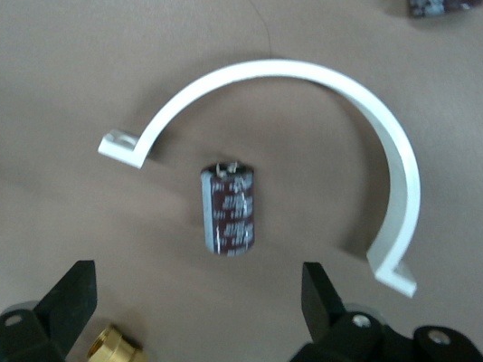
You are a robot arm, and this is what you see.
Query: In this photo, which edge of the dark cylindrical electrolytic capacitor at (x=227, y=181) faces toward the white curved plastic hook at (x=128, y=148): right or left?
Result: Left.
Query: If tape were laid horizontally from the left edge of the picture, which would it reach using less tape, the dark cylindrical electrolytic capacitor at (x=227, y=181) or the white curved plastic hook at (x=128, y=148)?
Result: The white curved plastic hook.
